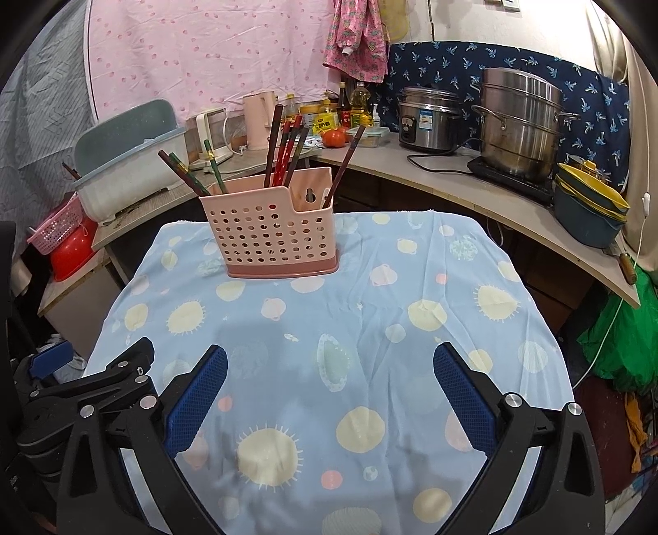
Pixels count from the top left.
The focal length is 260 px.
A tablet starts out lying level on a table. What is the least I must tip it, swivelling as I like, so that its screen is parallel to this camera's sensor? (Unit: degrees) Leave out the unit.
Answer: 50
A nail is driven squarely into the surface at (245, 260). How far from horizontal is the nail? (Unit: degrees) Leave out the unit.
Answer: 4
